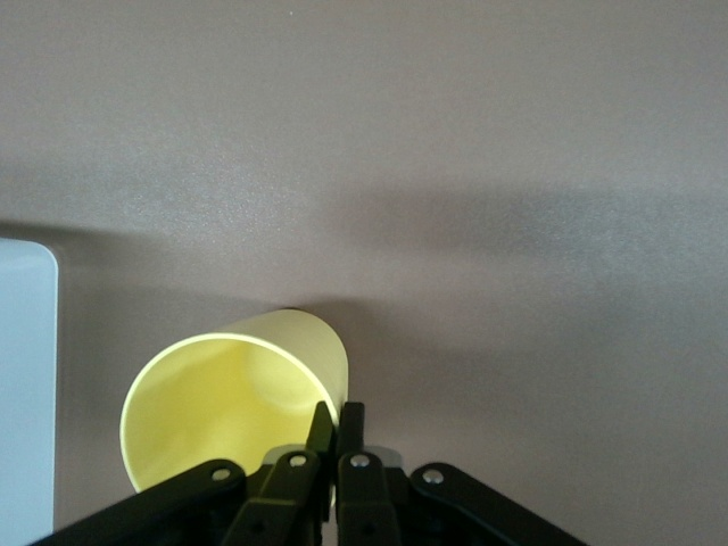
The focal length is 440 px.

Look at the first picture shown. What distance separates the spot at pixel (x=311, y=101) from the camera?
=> 0.208 metres
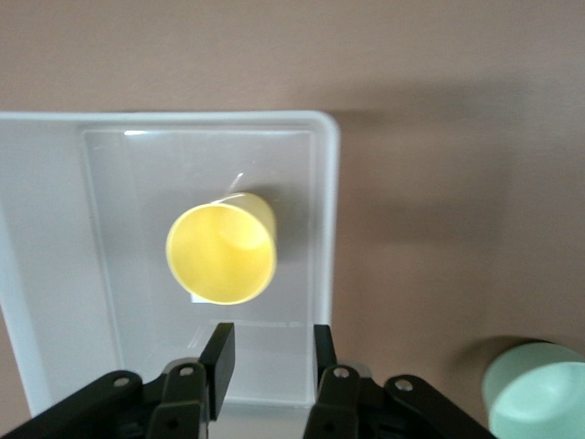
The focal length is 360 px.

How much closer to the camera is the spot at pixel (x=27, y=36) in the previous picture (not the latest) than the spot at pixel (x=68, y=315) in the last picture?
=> 0.122 metres
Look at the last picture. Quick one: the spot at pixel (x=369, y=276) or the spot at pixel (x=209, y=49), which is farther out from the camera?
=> The spot at pixel (x=369, y=276)
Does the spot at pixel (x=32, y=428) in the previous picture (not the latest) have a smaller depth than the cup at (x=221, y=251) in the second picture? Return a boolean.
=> True
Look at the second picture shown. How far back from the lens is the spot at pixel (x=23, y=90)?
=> 0.314 metres
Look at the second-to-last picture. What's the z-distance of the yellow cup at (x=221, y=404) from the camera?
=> 0.199 metres
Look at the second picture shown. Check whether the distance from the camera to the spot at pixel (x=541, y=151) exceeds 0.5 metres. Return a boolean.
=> False
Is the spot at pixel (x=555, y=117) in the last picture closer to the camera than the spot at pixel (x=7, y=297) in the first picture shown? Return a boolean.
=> False
